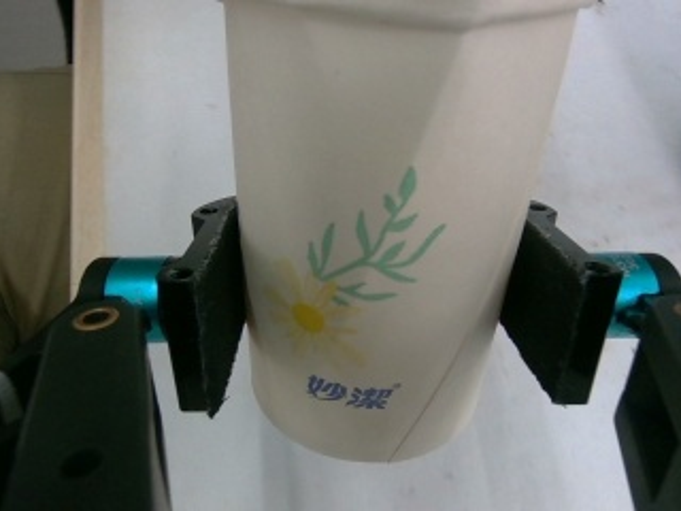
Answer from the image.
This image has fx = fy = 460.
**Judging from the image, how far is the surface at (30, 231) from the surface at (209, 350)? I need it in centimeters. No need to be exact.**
approx. 27 cm

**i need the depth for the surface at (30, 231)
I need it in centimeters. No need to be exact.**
approx. 28 cm

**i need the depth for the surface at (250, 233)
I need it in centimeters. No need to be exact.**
approx. 8 cm

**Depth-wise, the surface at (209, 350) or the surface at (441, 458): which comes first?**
the surface at (209, 350)

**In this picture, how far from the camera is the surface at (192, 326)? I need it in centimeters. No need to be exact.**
approx. 7 cm

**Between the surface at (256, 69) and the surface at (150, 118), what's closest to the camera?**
the surface at (256, 69)

